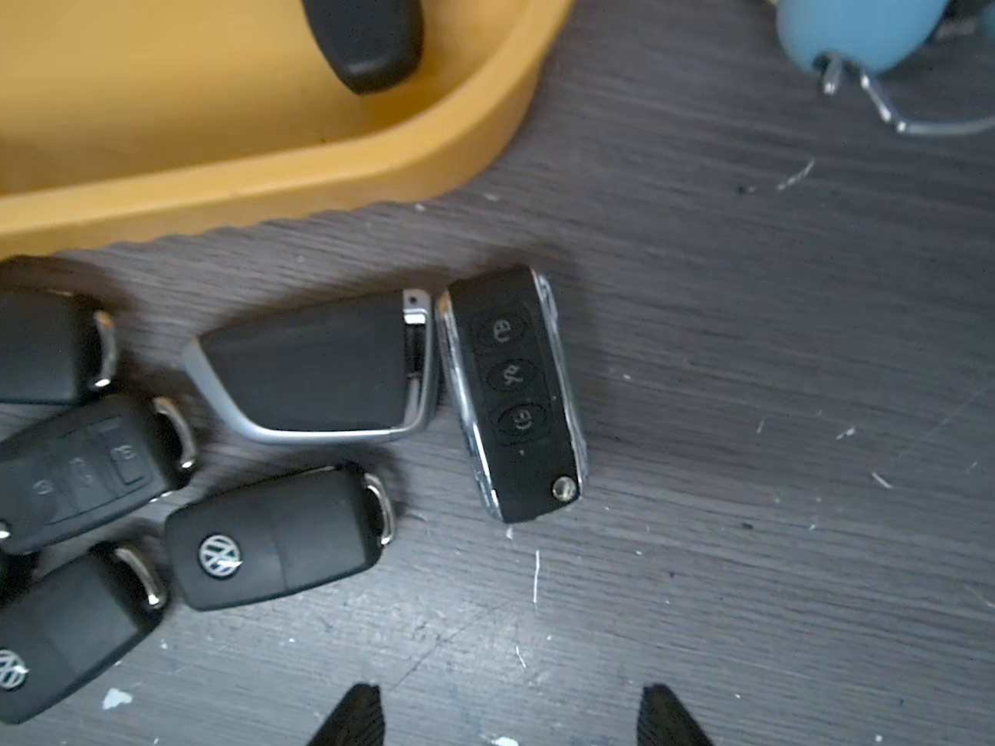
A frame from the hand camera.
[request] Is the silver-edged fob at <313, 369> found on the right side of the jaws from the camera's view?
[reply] No
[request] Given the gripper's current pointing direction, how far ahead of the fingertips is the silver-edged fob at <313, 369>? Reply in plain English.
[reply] In the pointing direction, the distance still to close between the jaws and the silver-edged fob at <313, 369> is 3.1 inches.
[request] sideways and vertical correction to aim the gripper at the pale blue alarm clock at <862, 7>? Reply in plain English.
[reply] The planar move that aligns the end effector with the pale blue alarm clock at <862, 7> is 2.7 inches right and 4.4 inches up.
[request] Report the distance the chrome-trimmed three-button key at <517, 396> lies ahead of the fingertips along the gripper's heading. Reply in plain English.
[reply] The fingertips would draw even with the chrome-trimmed three-button key at <517, 396> after a forward move of 2.7 inches.
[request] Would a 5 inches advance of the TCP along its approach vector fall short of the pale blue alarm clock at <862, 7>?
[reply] No
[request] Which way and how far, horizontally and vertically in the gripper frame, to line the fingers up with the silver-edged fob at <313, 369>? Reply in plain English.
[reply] The sideways and vertical offset from the gripper's axis to the silver-edged fob at <313, 369> is 2.5 inches left and 1.2 inches up.
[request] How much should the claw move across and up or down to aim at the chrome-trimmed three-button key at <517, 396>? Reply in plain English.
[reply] To line the gripper up with the chrome-trimmed three-button key at <517, 396>, it should move 0.1 inches left and 1.1 inches up.
